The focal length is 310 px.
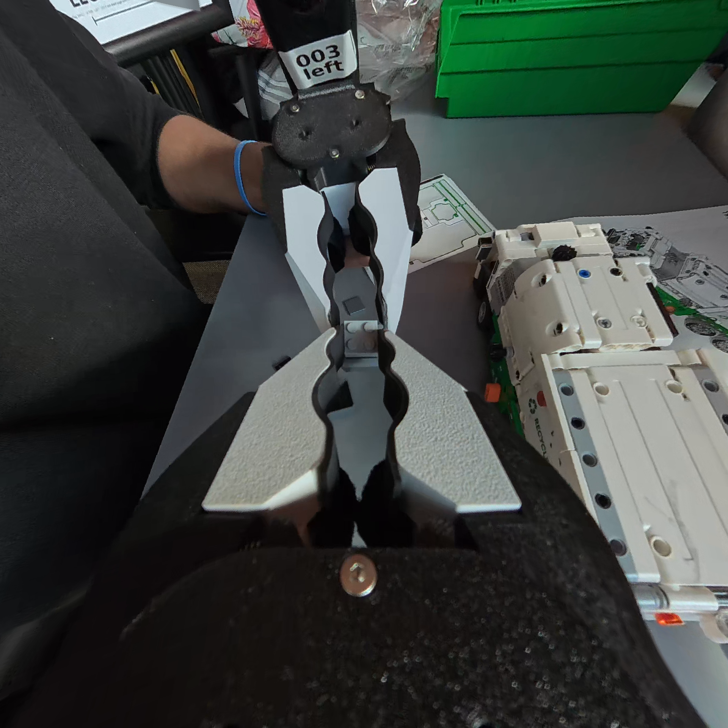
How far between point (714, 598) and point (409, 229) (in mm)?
197

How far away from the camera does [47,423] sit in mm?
188

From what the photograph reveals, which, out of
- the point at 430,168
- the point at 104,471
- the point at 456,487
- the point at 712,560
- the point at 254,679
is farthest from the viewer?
the point at 430,168

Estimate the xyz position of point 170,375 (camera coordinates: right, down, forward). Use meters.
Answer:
(-0.170, 0.010, 0.267)

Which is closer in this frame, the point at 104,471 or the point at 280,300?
the point at 104,471

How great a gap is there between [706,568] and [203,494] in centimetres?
17.4

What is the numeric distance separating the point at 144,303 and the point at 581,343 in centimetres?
30.7

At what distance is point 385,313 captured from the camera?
16.6 centimetres

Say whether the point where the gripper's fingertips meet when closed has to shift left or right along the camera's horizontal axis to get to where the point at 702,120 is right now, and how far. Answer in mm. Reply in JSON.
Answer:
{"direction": "right", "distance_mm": 377}

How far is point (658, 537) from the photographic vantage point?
11.8cm

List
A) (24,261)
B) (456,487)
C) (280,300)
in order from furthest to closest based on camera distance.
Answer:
(280,300)
(24,261)
(456,487)

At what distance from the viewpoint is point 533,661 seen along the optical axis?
0.134 feet

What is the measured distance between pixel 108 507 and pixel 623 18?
63.8 centimetres

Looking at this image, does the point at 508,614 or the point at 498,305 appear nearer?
the point at 508,614

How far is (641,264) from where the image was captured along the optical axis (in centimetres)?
16.7

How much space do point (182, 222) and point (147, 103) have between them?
0.133 meters

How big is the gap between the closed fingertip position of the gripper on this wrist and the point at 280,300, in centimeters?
17.5

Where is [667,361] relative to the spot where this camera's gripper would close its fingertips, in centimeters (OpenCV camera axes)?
(15.0, 1.4, -0.3)

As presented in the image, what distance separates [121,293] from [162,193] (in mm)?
199

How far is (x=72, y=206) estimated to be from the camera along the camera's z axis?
0.662 ft

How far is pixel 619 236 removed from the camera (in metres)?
0.294

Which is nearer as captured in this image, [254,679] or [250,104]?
[254,679]

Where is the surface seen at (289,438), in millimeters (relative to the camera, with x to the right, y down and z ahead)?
(-19, 19, 79)

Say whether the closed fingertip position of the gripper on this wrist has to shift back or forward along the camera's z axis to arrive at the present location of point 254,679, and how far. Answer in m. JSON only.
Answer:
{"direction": "back", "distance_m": 0.113}

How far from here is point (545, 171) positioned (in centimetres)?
35.2

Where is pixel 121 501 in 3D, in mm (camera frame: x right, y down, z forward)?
(-177, 100, 223)

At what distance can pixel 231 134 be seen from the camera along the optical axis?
988 millimetres
